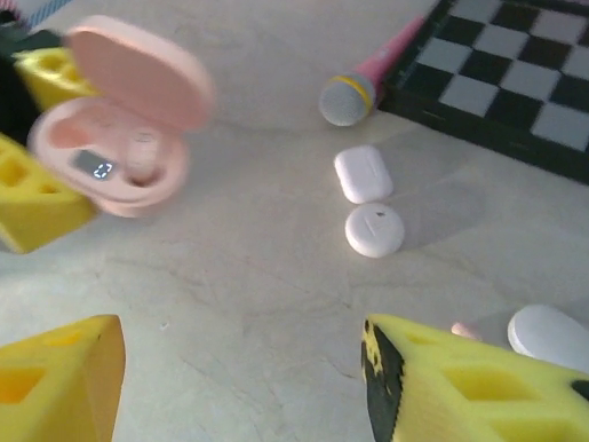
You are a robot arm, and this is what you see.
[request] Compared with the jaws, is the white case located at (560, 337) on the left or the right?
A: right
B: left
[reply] A
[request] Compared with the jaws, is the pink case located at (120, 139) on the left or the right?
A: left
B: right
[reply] A
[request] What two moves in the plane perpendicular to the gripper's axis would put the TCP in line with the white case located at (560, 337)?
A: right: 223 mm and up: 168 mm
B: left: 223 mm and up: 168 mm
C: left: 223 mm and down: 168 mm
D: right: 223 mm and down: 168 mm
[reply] D
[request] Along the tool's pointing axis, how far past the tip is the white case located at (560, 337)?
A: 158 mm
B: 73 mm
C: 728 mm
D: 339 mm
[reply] A
